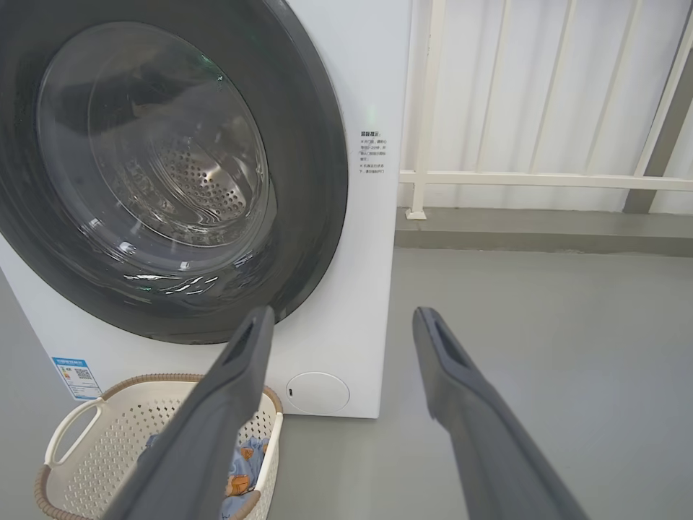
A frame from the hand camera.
Question: How far back from the lens is the spot at pixel <376, 256> in centimeters?
Answer: 45.3

Question: Is the white railing near <592, 180> out past 50 cm from the camera? Write 1 for yes and 0 for no.
Answer: 1

Question: The door near <318, 180> — depth in centimeters?
Answer: 36.8

Question: How far does the white railing near <592, 180> sit from the door near <318, 180> in centimeters?
Answer: 123.6

Question: How far is the spot at pixel <421, 123> from me, looking through this camera in centimeters?
Answer: 117.4

